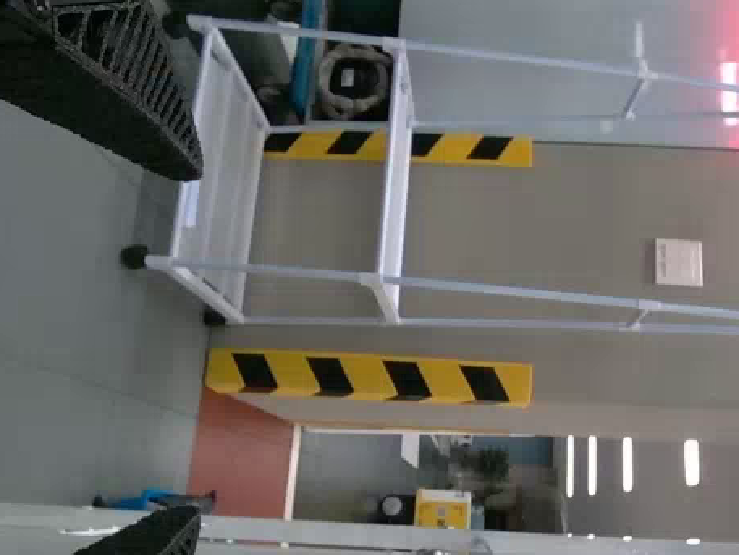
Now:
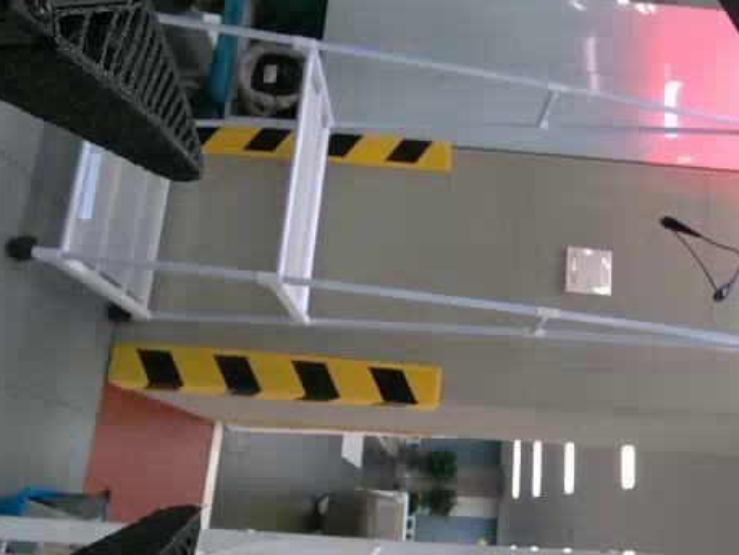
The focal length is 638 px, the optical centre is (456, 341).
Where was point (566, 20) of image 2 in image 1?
[619, 6]
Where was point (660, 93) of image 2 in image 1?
[720, 75]
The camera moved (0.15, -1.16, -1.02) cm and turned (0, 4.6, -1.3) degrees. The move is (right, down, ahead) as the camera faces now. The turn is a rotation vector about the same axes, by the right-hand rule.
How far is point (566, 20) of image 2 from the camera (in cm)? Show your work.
In image 1: (619, 6)
Lens distortion: small
Corrected for the turn = (619, 6) rotated by (0, -4.6, 1.3) degrees = (573, 15)
Parallax in x = 573 - 566 = 7 px, too small to triangulate
Depth ~ 186.9 cm
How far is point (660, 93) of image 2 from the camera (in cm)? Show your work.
In image 1: (720, 75)
Lens distortion: small
Corrected for the turn = (720, 75) rotated by (0, -4.6, 1.3) degrees = (668, 88)
Parallax in x = 668 - 660 = 8 px, too small to triangulate
Depth ~ 182.3 cm
